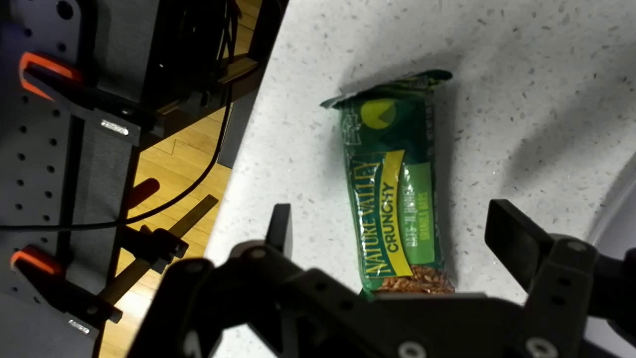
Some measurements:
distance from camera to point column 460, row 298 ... 98 millimetres
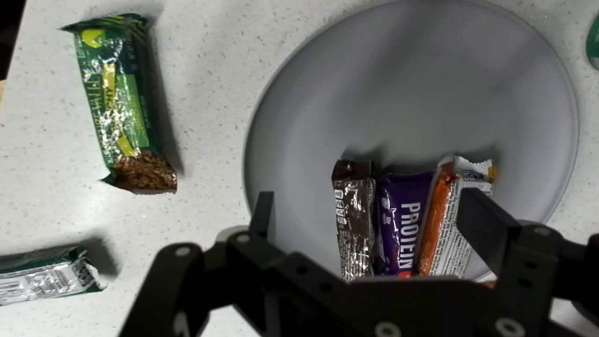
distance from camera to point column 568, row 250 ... 114 millimetres
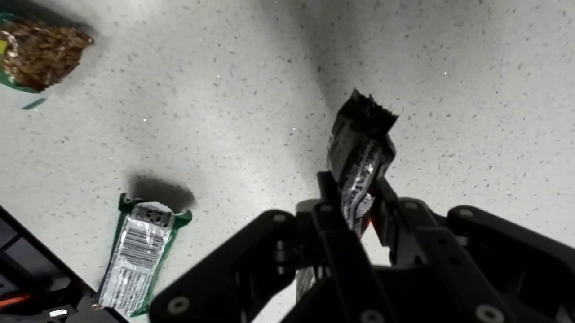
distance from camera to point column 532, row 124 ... 243 millimetres
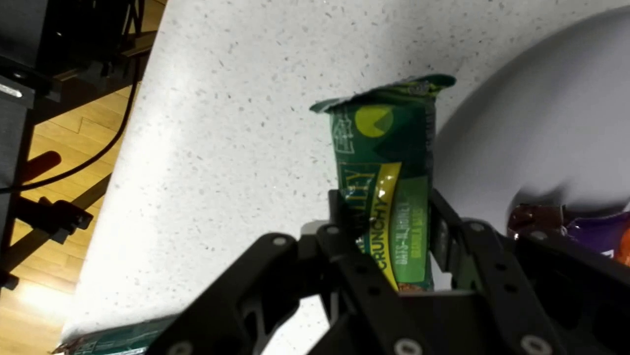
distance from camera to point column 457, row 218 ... 138 millimetres
